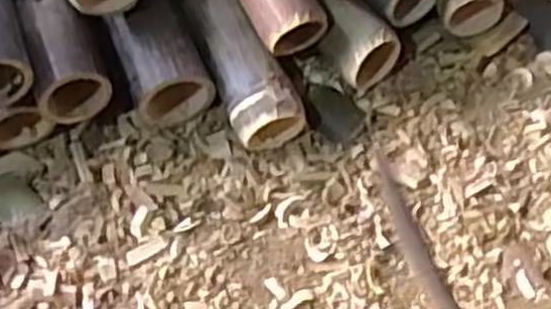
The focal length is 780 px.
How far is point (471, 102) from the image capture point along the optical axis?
0.694 m

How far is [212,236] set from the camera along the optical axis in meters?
0.646

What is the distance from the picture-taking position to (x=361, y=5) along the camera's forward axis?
66.2 cm

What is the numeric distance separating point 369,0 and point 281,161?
0.161m

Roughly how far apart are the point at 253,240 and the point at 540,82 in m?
0.292

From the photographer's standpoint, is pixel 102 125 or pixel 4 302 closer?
pixel 4 302

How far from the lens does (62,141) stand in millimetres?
695

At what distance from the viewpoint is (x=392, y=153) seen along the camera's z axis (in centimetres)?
66.7

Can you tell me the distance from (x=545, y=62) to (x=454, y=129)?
10.9 cm

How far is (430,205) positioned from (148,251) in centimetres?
23.4

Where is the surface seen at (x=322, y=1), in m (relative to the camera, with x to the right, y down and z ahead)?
(0.040, -0.131, 0.662)

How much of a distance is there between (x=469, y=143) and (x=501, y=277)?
118 millimetres

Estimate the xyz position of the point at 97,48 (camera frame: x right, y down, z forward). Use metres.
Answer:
(-0.153, -0.091, 0.665)

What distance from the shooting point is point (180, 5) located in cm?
68.9

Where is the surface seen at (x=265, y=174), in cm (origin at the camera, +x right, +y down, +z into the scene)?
(-0.9, 1.7, 66.5)

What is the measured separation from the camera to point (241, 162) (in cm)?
66.5

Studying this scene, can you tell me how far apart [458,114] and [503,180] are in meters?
0.073

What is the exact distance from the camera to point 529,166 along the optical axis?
0.661 metres

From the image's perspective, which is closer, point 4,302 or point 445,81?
point 4,302

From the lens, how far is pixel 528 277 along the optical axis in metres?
0.614
